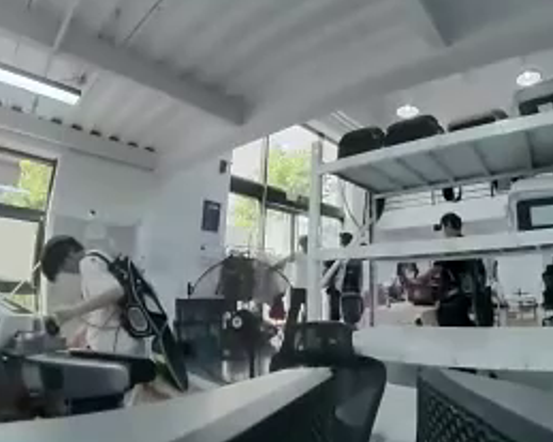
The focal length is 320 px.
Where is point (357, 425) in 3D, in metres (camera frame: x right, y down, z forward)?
(0.254, 0.746, 1.028)

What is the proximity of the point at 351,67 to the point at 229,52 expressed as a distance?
884 millimetres

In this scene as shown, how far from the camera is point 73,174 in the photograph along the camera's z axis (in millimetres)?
3672

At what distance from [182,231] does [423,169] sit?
3.840 metres

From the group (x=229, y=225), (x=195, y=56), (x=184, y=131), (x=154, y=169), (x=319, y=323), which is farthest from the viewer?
(x=229, y=225)

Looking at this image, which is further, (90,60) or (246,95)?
(246,95)

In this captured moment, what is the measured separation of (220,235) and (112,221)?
1646 mm

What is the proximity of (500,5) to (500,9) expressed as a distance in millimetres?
39

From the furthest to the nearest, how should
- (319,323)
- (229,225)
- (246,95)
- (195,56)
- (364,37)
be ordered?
(229,225) → (246,95) → (195,56) → (364,37) → (319,323)

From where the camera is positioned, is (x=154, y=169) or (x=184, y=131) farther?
(x=154, y=169)

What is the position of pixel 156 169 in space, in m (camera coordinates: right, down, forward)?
(-1.624, -0.672, 4.414)

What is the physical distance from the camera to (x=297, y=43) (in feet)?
6.765

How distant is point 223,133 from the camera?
3.454 metres

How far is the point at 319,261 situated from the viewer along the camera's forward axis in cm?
150.2

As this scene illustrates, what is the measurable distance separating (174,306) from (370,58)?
150.80 inches

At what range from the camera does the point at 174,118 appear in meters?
3.360

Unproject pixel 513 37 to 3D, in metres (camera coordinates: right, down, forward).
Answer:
(1.270, -1.067, 1.322)

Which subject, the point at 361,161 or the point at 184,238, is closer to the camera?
the point at 361,161

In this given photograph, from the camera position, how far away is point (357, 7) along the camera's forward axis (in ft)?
5.443

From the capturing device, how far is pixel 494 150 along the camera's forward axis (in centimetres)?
113.2

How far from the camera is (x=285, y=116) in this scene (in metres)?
2.666

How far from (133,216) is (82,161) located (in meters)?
0.914

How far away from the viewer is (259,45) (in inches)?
84.01
